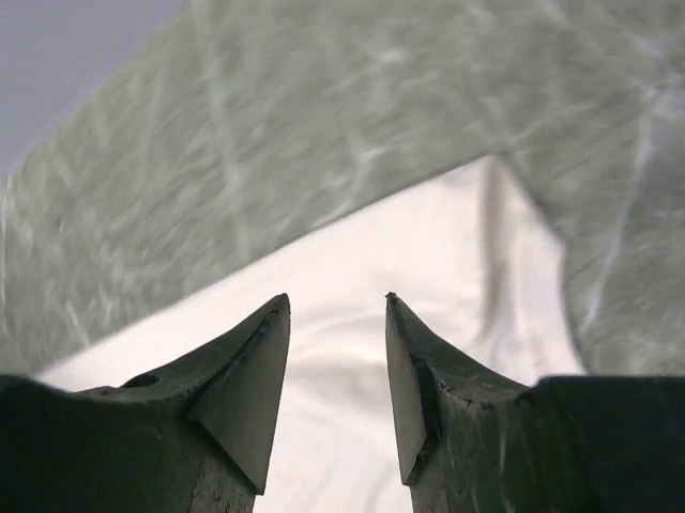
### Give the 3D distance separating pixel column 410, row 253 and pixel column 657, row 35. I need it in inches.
~7.2 in

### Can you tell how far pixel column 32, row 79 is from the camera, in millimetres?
~371 mm

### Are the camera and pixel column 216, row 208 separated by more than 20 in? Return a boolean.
false

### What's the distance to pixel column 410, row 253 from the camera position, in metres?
~0.291 m

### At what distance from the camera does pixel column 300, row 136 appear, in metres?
~0.320 m

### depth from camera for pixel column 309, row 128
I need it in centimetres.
~31.6 cm

